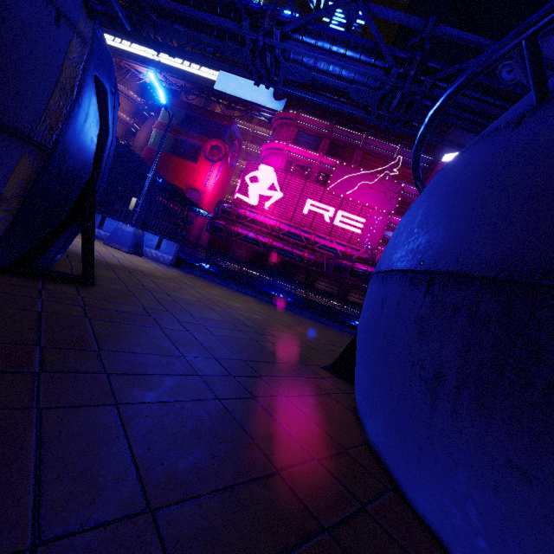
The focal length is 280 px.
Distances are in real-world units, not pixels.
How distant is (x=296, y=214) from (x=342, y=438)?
37354 millimetres

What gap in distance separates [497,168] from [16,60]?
446 cm

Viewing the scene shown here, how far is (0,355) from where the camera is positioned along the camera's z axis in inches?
81.1

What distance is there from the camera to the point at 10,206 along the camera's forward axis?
3.17 meters

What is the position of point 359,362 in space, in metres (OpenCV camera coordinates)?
(0.99, 1.02, 3.32)

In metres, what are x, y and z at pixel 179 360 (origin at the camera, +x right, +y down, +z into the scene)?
(-1.09, 0.93, 3.10)

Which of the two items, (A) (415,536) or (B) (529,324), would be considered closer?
(B) (529,324)

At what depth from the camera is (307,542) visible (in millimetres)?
1485

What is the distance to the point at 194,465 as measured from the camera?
1.72 m

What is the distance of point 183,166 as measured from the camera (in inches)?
1924

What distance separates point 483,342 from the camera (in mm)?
1658

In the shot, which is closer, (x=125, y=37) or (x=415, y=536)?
(x=415, y=536)

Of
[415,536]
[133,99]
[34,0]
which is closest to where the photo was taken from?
[415,536]

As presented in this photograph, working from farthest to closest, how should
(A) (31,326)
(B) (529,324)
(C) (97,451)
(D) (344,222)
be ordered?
(D) (344,222)
(A) (31,326)
(C) (97,451)
(B) (529,324)

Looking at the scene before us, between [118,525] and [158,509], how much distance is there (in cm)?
19

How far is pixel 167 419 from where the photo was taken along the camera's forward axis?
6.71 ft

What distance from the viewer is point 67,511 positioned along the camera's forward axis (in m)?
1.21

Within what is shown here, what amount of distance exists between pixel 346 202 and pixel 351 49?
3027cm

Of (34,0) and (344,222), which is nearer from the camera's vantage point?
(34,0)

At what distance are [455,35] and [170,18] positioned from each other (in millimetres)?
10093

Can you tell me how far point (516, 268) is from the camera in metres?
1.60

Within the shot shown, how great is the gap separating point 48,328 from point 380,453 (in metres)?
3.40

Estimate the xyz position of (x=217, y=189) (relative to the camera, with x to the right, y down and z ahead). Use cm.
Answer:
(-1118, -1657, 5225)
